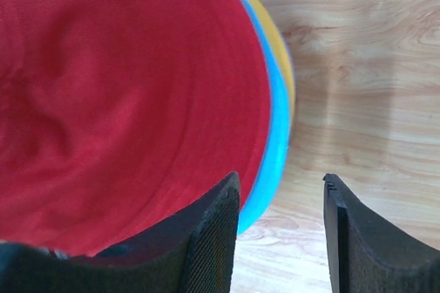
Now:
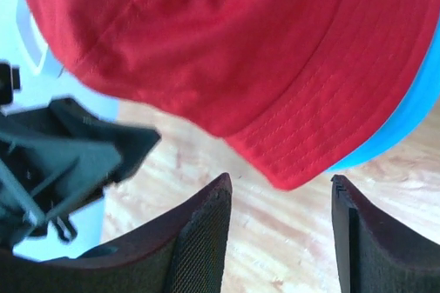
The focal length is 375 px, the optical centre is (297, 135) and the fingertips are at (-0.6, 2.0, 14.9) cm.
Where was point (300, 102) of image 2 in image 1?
[157, 215]
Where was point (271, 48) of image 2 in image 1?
[125, 180]
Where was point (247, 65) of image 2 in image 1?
[103, 197]
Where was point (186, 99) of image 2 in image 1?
[43, 235]
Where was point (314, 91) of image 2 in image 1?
[170, 205]
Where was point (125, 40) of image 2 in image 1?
out of view
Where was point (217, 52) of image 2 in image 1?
[70, 194]
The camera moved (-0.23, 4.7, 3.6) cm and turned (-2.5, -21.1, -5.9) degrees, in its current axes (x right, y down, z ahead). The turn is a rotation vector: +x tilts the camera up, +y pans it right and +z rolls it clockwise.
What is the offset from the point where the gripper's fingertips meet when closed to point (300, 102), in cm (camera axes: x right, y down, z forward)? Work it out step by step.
Match in image 1: (157, 215)
Lens distortion: small
Corrected for the turn = (157, 215) rotated by (2.5, 21.1, 5.9) degrees = (295, 186)
Parallax in y = 186 − 102 = 84 px
Pixels from centre = 186 − 135 = 51 px
Depth = (focal length × move down − pixels from centre × move ahead) ÷ parallax = (375 × 4.7 − 51 × 3.6) ÷ 84 = (1762.5 − 183.6) ÷ 84 = 1578.9 ÷ 84 = 18.8 cm
Right of the camera = (x − centre x) × depth ÷ focal length = (300 − 297) × 18.8 ÷ 375 = 0.2 cm
Down from the camera = (y − centre y) × depth ÷ focal length = (102 − 135) × 18.8 ÷ 375 = -1.7 cm
Offset = (right, down, depth) − fingertips = (0.2, -1.7, 18.8) − (-0.6, 2.0, 14.9) = (0.8, -3.7, 3.9) cm
Would the fingertips close on that exact spot? no
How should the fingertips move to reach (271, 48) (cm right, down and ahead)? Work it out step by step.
Match in image 1: (125, 180)
Lens distortion: small
Corrected for the turn = (125, 180) rotated by (2.5, 21.1, 5.9) degrees = (271, 151)
Parallax in y = 151 − 48 = 103 px
Pixels from centre = 151 − 135 = 16 px
Depth = (focal length × move down − pixels from centre × move ahead) ÷ parallax = (375 × 4.7 − 16 × 3.6) ÷ 103 = (1762.5 − 57.6) ÷ 103 = 1704.9 ÷ 103 = 16.6 cm
Right of the camera = (x − centre x) × depth ÷ focal length = (271 − 297) × 16.6 ÷ 375 = -1.2 cm
Down from the camera = (y − centre y) × depth ÷ focal length = (48 − 135) × 16.6 ÷ 375 = -3.9 cm
Offset = (right, down, depth) − fingertips = (-1.2, -3.9, 16.6) − (-0.6, 2.0, 14.9) = (-0.6, -5.9, 1.7) cm
Would the fingertips close on that exact spot? no
